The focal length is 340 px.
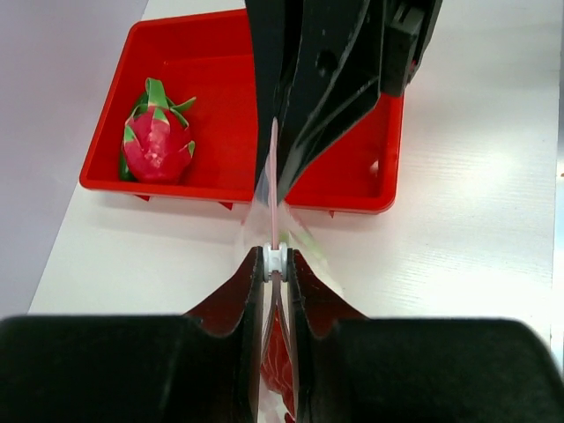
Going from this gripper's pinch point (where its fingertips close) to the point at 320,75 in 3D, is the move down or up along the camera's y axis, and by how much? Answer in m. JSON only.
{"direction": "up", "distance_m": 0.070}

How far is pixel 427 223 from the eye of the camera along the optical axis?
1.345 ft

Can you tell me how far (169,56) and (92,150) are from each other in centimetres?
22.5

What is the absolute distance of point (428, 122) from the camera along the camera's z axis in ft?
1.46

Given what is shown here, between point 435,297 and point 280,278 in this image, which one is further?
point 435,297

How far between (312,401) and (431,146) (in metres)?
0.43

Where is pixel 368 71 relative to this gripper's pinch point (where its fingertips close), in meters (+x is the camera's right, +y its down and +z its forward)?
(0.040, -0.082, 0.001)

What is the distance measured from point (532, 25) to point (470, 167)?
0.22 meters

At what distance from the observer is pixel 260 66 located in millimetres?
135

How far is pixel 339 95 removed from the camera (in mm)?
154

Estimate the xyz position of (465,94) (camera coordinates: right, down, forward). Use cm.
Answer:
(23.7, -15.6, 44.3)

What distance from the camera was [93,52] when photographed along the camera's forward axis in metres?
0.59

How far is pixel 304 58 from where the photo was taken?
0.401 feet

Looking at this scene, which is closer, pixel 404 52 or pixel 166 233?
pixel 404 52

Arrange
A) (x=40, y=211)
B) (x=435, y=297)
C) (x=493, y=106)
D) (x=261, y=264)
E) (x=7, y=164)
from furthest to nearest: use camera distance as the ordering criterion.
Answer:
1. (x=40, y=211)
2. (x=7, y=164)
3. (x=493, y=106)
4. (x=435, y=297)
5. (x=261, y=264)

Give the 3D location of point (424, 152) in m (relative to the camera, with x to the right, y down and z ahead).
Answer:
(0.180, -0.079, 0.436)

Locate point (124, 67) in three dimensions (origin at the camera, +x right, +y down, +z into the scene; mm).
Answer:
(-252, -234, 541)

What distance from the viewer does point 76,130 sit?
0.58 meters

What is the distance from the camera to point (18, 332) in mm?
33

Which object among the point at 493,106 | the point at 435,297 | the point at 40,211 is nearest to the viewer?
the point at 435,297

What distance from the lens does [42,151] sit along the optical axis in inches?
20.90

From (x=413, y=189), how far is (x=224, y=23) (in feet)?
1.22

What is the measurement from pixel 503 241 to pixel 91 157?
1.810 ft

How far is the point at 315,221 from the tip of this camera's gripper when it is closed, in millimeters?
306

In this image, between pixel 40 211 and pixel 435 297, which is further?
pixel 40 211

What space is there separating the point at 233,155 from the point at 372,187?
209 millimetres

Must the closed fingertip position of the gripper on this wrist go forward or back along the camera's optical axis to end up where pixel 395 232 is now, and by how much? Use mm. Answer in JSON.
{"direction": "forward", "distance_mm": 269}
